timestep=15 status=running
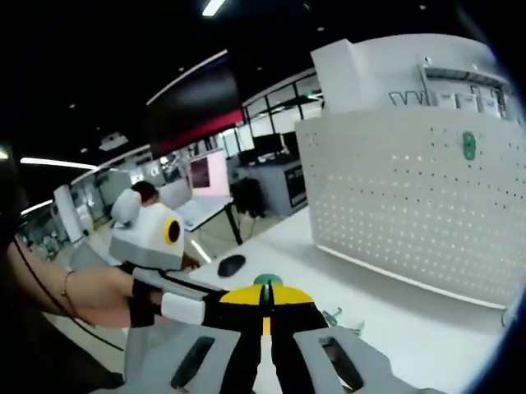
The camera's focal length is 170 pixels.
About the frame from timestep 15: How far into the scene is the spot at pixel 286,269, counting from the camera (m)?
about 0.460 m

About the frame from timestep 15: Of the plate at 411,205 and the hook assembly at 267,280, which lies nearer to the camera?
the hook assembly

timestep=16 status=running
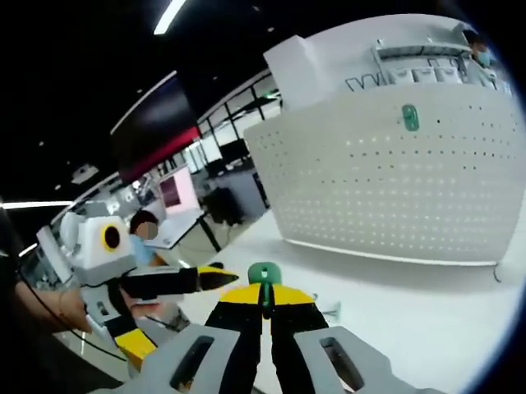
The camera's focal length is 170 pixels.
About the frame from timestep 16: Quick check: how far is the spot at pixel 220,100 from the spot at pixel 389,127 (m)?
about 4.732 m

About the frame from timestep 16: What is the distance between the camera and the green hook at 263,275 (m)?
about 0.119 m

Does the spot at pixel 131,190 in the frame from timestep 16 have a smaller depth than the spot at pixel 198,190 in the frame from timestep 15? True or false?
false

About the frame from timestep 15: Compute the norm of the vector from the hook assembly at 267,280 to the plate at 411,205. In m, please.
about 0.305 m

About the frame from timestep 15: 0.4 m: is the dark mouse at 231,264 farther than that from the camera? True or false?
true

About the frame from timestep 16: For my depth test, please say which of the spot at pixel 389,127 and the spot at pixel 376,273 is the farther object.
the spot at pixel 376,273

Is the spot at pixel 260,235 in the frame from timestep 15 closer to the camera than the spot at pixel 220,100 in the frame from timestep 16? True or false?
true

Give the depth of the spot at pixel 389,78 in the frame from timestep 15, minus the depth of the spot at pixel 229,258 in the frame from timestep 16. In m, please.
0.947 m

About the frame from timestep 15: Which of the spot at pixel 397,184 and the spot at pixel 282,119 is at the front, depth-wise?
the spot at pixel 397,184

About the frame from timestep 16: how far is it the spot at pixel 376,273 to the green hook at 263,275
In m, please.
about 0.340 m

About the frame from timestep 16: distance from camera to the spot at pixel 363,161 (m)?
about 0.281 m

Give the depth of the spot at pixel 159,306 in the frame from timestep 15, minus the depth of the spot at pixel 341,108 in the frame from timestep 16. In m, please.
-0.152 m

